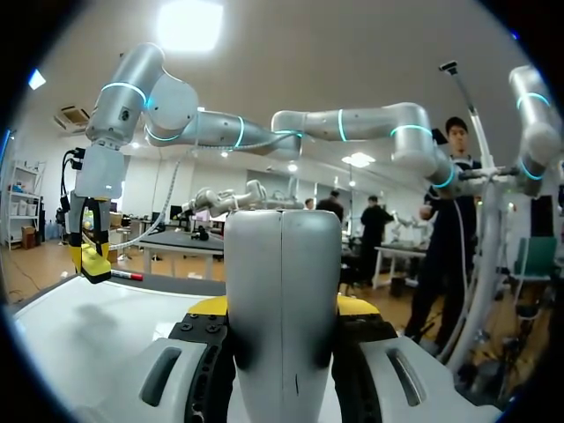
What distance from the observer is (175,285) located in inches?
16.68

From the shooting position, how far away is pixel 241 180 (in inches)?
196.46

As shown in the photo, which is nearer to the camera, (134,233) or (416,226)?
(416,226)

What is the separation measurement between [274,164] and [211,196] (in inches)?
138.60

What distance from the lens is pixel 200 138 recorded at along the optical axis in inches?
15.05

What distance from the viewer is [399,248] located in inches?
104.71

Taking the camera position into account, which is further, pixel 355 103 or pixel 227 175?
pixel 227 175

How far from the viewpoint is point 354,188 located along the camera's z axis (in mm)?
4709

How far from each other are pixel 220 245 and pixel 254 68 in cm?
193.5

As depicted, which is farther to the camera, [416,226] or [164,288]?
[416,226]

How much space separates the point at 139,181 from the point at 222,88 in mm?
3318

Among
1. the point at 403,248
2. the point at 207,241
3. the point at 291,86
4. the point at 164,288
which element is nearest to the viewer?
the point at 164,288

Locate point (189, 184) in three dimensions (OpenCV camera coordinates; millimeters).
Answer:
(-2478, -852, 4255)

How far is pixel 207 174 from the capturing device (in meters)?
4.514

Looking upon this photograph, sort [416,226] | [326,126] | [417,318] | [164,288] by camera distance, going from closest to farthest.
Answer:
[164,288], [326,126], [417,318], [416,226]

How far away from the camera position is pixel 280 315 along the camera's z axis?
0.220 feet

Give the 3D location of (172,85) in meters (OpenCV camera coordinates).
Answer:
(-0.205, -0.238, 0.225)

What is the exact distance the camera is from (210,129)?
0.380 metres

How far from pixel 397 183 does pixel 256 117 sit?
337.8cm

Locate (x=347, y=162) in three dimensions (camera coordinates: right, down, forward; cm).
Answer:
(148.3, -134.2, 421.2)

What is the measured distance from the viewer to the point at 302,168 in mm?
4728

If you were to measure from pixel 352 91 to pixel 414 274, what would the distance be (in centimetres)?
315.1

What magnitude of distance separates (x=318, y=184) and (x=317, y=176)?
24.6 centimetres
